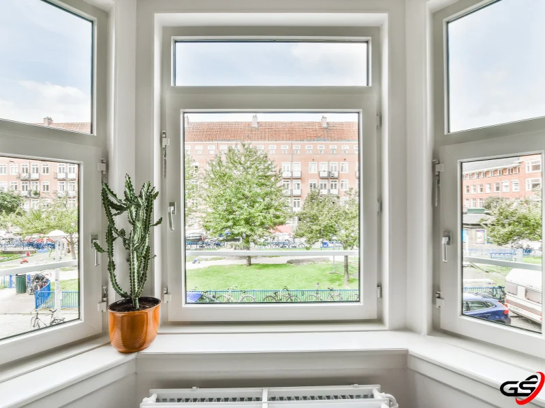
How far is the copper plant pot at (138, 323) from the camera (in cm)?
117.5
